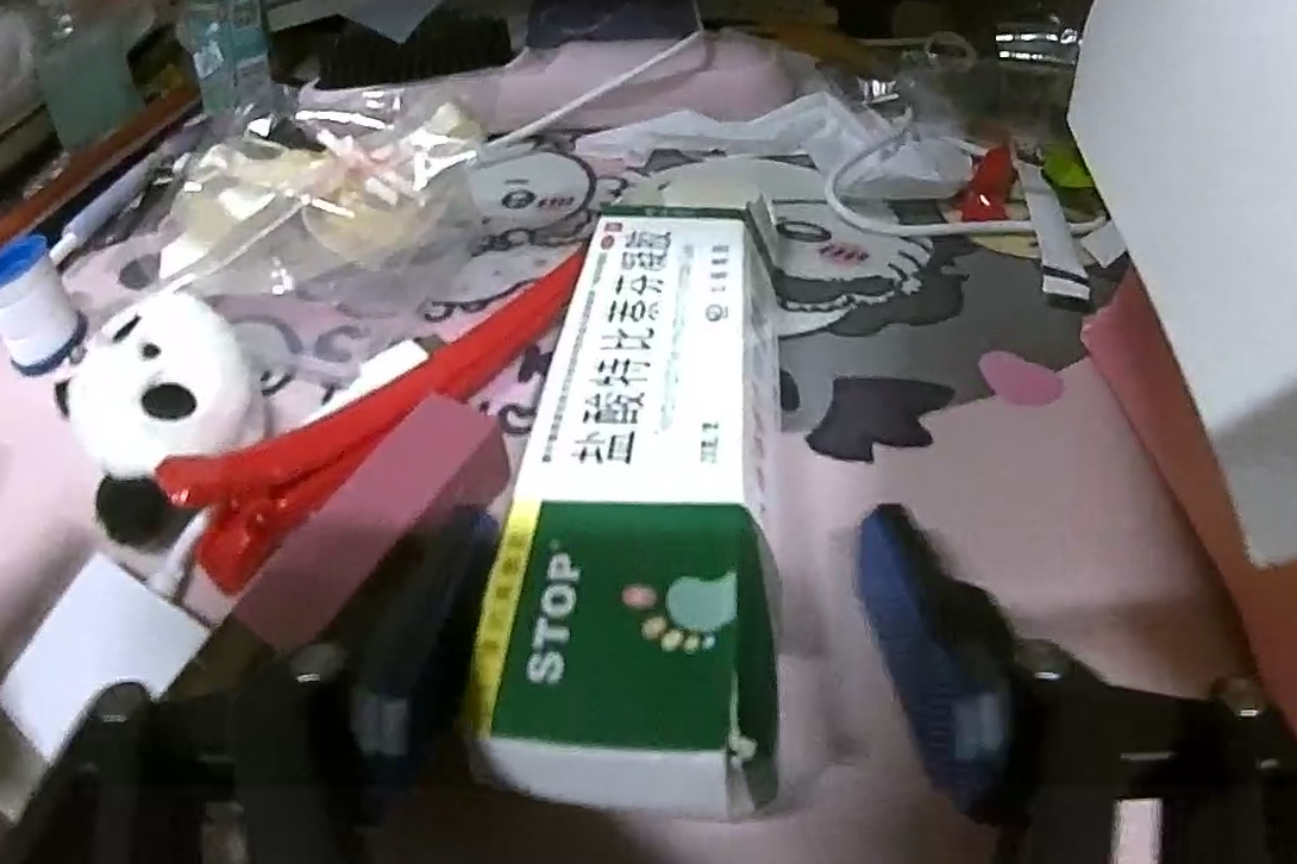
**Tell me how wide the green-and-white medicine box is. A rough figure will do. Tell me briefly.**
Just about 0.04 m.

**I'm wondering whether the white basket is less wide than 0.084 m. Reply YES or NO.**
I can't find the white basket in this picture.

